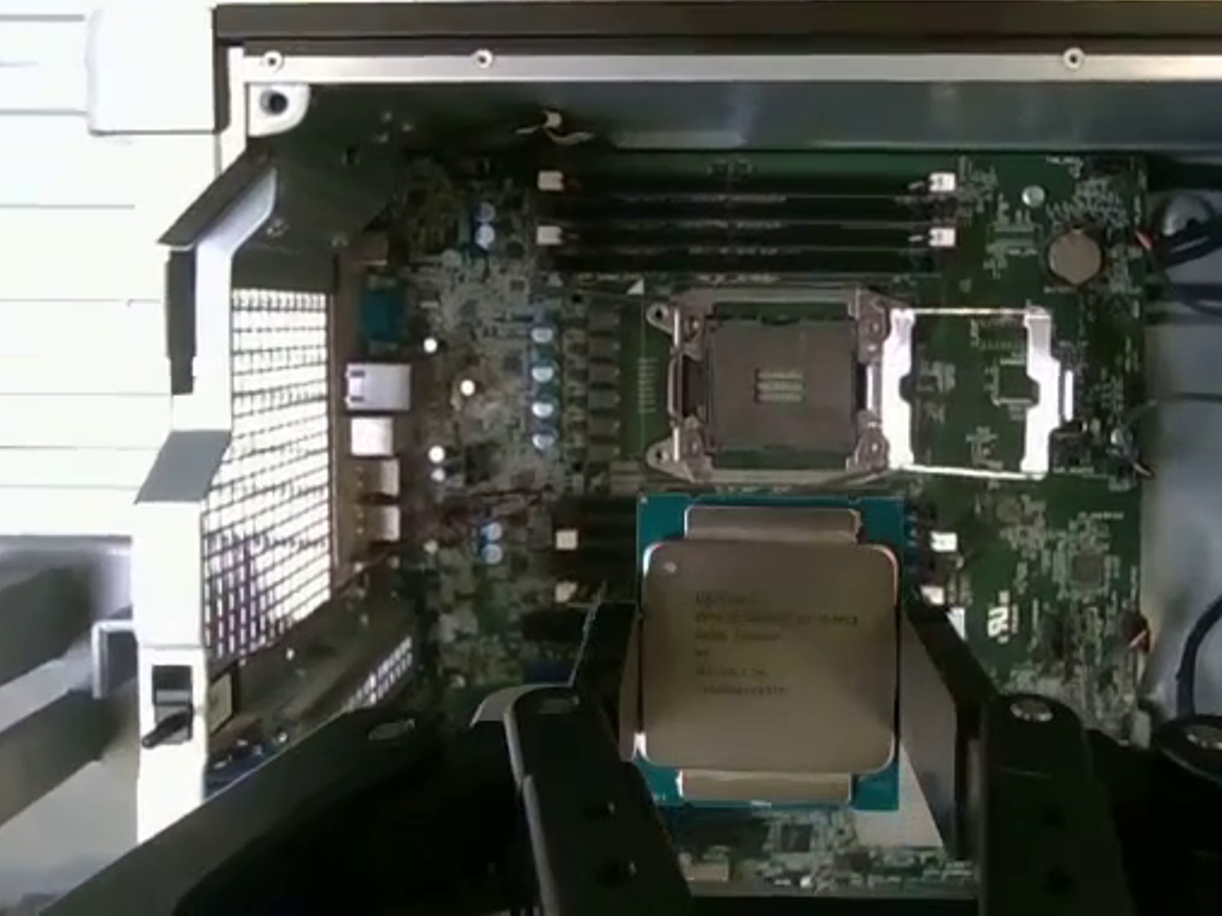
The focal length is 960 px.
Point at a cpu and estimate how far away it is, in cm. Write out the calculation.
Position in the image: (767, 656)
Edge pixels: (762, 801), (772, 500)
Apparent size = sqrt((772 - 762)**2 + (801 - 500)**2) = 301 px
Actual size ~ 5.0 cm
Depth = focal length * actual size / apparent size = 960 * 5.0 / 301 = 15.9 cm
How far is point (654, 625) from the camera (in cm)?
16.0
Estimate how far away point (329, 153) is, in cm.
27.0
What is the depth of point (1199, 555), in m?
0.390
